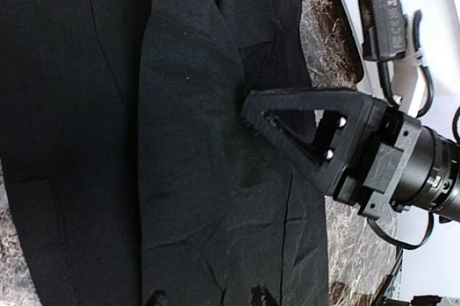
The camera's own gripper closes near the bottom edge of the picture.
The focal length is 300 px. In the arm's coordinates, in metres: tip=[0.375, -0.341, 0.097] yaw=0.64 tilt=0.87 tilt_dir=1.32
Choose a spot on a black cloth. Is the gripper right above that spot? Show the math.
Black cloth: at (132, 38)
Going straight down, the gripper lands at: (116, 255)
Gap right in the image ≈ 0.007 m
Gap up in the image ≈ 0.117 m
Image right, in the arm's axes = (cos(yaw), sin(yaw)) = (cos(0.64), sin(0.64)) = (0.802, 0.597)
Image up, in the arm's axes = (-sin(yaw), cos(yaw)) = (-0.597, 0.802)
Move = gap right * image right + gap up * image up = 0.007 * (0.802, 0.597) + 0.117 * (-0.597, 0.802) = (-0.064, 0.098) m
Goal = tip + move = (0.375, -0.341) + (-0.064, 0.098) = (0.311, -0.243) m
Length of the move = sqrt((-0.064)^2 + 0.098^2) = 0.117 m
Lined up (within 0.02 m)? 0.117 >= 0.02, so no
